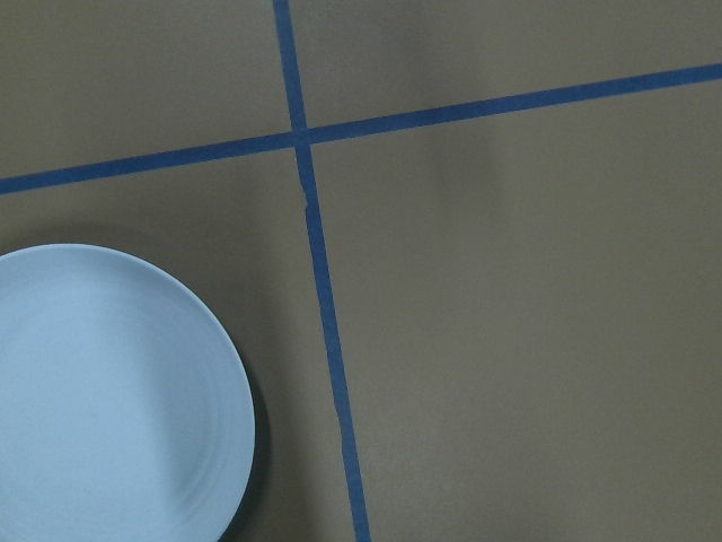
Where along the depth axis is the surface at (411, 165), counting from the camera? about 13.5 inches
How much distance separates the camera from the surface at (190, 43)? about 13.4 inches
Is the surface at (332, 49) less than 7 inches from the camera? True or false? false
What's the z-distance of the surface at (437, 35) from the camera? about 13.4 inches
